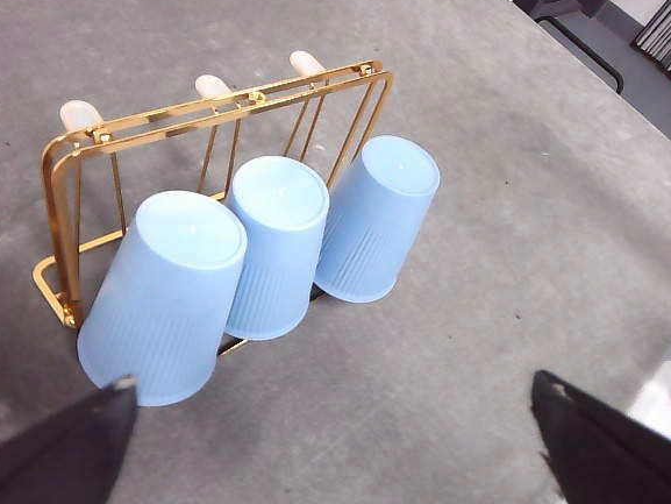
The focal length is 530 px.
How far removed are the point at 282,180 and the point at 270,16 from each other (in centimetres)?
43.9

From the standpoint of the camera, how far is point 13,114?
0.452 m

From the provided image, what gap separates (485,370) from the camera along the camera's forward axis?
18.13 inches

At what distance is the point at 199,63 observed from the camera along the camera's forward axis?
569 millimetres

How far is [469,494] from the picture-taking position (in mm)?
390

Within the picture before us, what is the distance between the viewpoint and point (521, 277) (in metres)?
0.542

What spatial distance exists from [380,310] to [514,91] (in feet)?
1.492

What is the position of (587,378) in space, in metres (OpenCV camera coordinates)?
(0.236, 0.119, 0.493)

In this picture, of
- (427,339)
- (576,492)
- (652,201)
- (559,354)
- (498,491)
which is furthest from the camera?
(652,201)

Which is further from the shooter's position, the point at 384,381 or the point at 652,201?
the point at 652,201

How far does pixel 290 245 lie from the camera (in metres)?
0.294

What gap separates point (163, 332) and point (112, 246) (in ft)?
0.562

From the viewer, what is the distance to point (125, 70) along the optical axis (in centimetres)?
52.7

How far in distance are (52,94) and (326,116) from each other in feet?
0.875

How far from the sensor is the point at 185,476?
336mm

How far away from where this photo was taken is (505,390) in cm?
45.5

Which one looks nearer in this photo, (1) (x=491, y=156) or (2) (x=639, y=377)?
(2) (x=639, y=377)

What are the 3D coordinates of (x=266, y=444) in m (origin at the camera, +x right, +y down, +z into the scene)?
(-0.047, 0.133, 0.364)

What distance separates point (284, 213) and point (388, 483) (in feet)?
0.706

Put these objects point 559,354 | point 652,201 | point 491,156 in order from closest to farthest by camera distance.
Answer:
point 559,354 → point 491,156 → point 652,201

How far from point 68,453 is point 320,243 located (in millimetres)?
235

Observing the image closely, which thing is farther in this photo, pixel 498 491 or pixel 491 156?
pixel 491 156

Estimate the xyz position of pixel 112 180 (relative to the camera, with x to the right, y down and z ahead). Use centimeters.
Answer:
(-18.8, -6.0, 44.7)
